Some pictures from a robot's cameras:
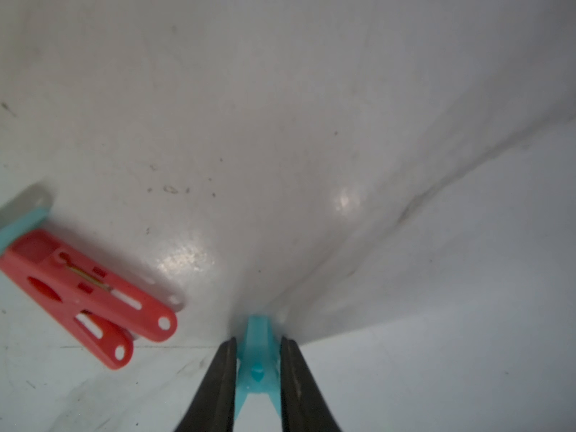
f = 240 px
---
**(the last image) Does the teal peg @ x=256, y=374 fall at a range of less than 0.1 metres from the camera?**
Yes

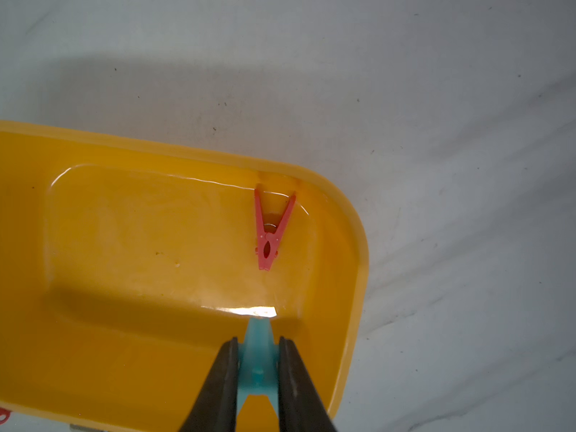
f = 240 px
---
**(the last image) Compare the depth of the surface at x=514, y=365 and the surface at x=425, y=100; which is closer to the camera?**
The surface at x=425, y=100

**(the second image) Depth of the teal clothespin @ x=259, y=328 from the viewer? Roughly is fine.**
0.09 metres

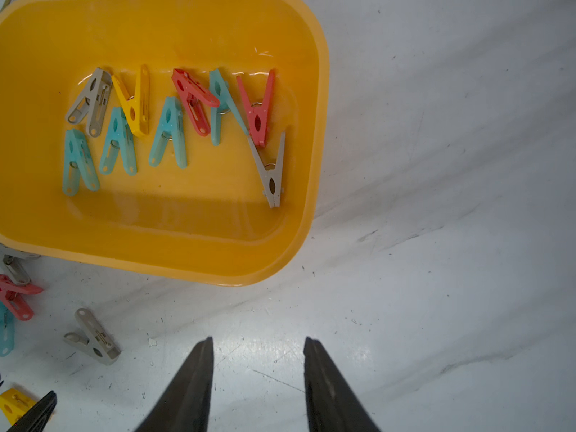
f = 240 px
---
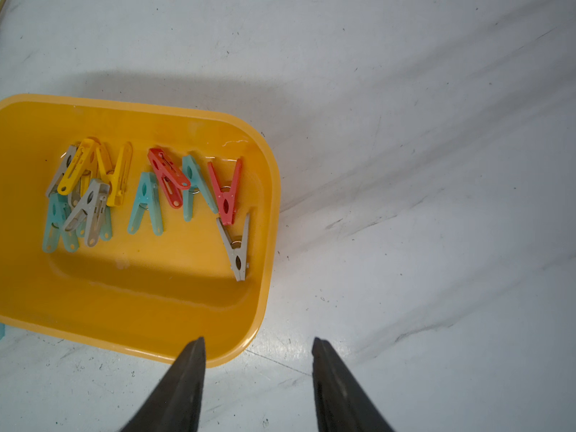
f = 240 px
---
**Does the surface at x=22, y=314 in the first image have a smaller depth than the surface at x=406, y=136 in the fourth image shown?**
Yes

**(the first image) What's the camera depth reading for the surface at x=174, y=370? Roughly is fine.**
0.10 metres

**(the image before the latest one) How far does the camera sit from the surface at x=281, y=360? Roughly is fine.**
0.20 metres

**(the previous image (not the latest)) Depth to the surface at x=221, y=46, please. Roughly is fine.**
0.17 metres

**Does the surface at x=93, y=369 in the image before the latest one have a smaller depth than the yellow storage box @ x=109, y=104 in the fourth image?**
No

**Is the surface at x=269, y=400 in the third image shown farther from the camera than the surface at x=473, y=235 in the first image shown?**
Yes

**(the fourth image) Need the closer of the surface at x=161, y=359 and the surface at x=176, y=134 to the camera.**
The surface at x=161, y=359

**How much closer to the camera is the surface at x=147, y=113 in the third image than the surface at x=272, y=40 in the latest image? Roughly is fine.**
0.03 metres

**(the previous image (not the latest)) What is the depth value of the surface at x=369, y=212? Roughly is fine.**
0.20 metres

